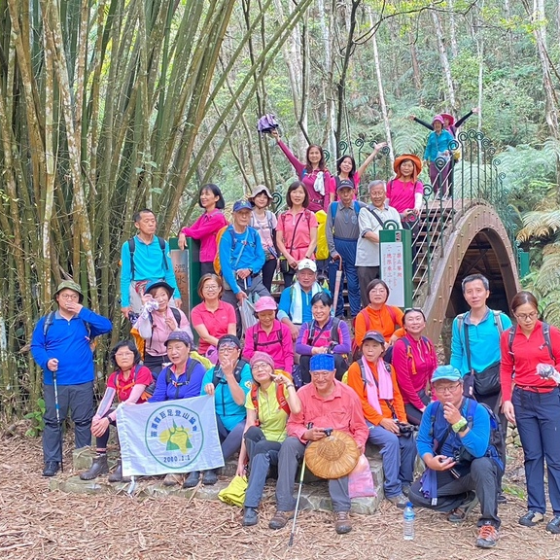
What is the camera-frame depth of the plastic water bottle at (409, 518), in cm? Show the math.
Opposite edges: (409, 501), (408, 540)
Real size across the view ≈ 20.1 cm
Apparent size = √((409 - 408)² + (540 - 501)²) = 39 px
Focal length ≈ 680 px
Depth = focal length × real size / apparent size = 680 × 20.1 / 39 = 350.5 cm
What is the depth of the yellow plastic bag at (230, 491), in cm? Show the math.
Opposite edges: (236, 475), (230, 505)
Real size across the view ≈ 17.3 cm
Apparent size = √((236 - 230)² + (505 - 475)²) = 31 px
Depth = focal length × real size / apparent size = 680 × 17.3 / 31 = 379.5 cm
